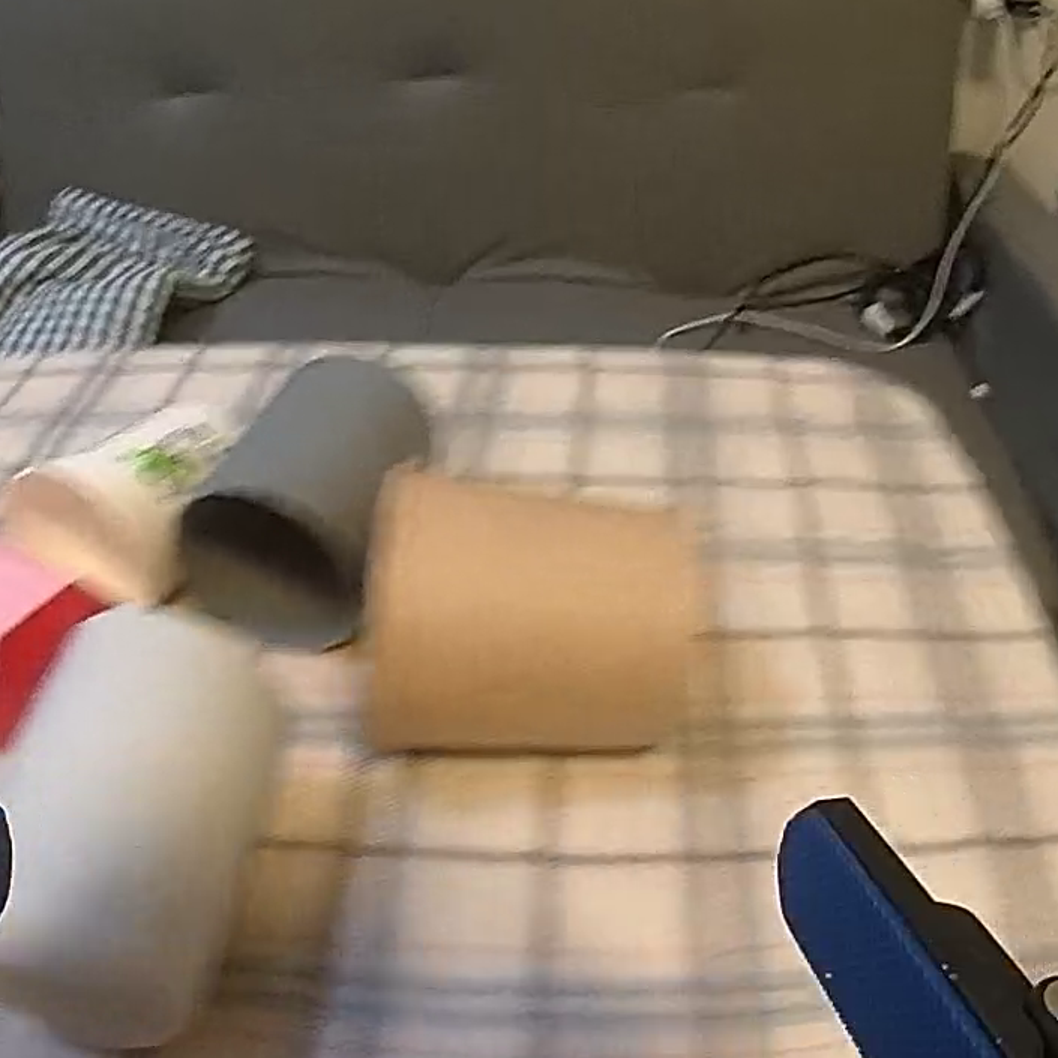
To put a marker next to the grey cup located at (245, 574) on the side nearest the brown paper cup located at (529, 622), should it go on the left or right of the grey cup located at (245, 574) in the photo?
(a) left
(b) right
(b) right
Split the photo with one vertical cut so the grey cup located at (245, 574) and the brown paper cup located at (529, 622) land in different parts: is the brown paper cup located at (529, 622) in the left or right part?
(a) right
(b) left
(a) right
If the camera swivels sideways, in which direction, right or left, is the white cup located at (95, 513) lost before it is ever centred?
(a) left
(b) right
(b) right
Should a planner that only sees the left half of the picture be able to grasp the white cup located at (95, 513)?
(a) no
(b) yes
(b) yes
